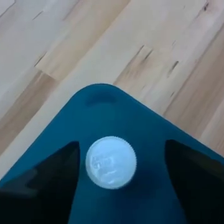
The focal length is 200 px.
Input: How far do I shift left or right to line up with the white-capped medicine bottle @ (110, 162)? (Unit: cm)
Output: left by 0.6 centimetres
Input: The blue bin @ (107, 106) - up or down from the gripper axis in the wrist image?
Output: up
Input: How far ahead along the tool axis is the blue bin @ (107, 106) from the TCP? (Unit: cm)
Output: 1.6 centimetres
